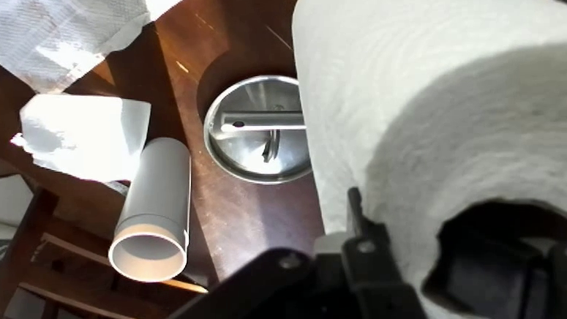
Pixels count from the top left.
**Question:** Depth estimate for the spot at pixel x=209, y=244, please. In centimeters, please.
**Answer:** The depth is 92.8 cm.

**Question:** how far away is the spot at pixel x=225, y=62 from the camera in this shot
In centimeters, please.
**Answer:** 70.6 cm.

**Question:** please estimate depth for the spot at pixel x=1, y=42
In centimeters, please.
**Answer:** The camera is 66.6 cm from the spot at pixel x=1, y=42.

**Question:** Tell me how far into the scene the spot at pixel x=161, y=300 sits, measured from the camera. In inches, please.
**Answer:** The depth is 41.4 in.

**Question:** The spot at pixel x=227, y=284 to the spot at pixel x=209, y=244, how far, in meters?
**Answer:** It's about 0.834 m.

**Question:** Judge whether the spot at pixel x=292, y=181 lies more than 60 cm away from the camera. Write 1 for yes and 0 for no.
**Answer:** 1

